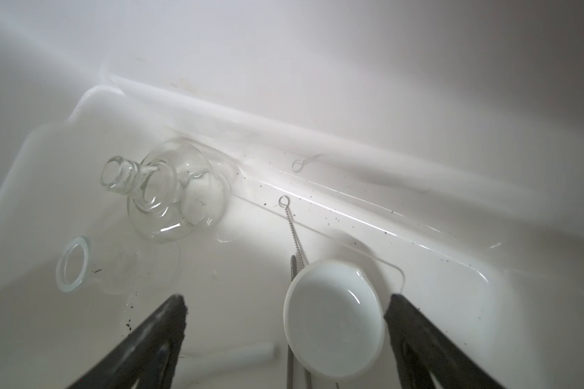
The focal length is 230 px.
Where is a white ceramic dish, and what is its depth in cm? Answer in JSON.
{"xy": [333, 311], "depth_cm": 16.7}
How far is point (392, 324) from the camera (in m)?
0.09
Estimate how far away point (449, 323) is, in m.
0.15
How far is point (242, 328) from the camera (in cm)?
19.1
